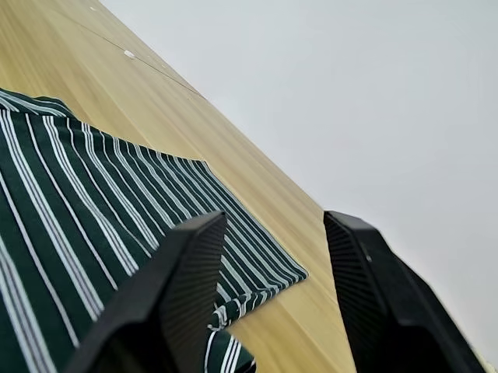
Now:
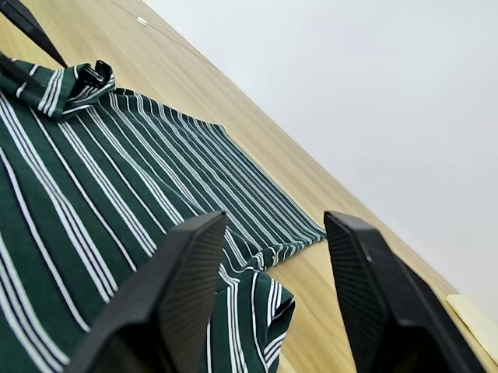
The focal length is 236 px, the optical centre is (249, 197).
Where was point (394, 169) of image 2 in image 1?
[374, 196]
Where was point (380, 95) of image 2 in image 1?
[357, 126]
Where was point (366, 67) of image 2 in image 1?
[344, 99]
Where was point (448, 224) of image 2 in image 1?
[430, 250]
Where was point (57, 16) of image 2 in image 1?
[34, 51]
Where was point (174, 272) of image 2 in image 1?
on the gripper
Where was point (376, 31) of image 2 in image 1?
[351, 66]
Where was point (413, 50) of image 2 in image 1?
[387, 83]
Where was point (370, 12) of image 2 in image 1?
[346, 48]
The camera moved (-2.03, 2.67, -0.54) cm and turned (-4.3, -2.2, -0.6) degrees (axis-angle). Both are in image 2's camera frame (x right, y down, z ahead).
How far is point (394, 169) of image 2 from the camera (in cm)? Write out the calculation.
In image 1: (374, 196)
Lens distortion: small
With the camera's turn undone = (374, 196) rotated by (4.3, 2.2, 0.6) degrees = (386, 179)
Shift in y = 179 - 169 = 10 px
Pixels from centre = 179 - 197 = -18 px
Depth = (focal length * move down - pixels from centre * move ahead) / shift = (236 * 2.67 - (-18) * (-0.54)) / 10 = (630.12 - 9.72) / 10 = 620.4 / 10 = 62.0 cm
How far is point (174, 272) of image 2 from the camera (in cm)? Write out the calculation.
In image 1: it moves with the camera, so can't triangulate
Depth ~ 6.1 cm
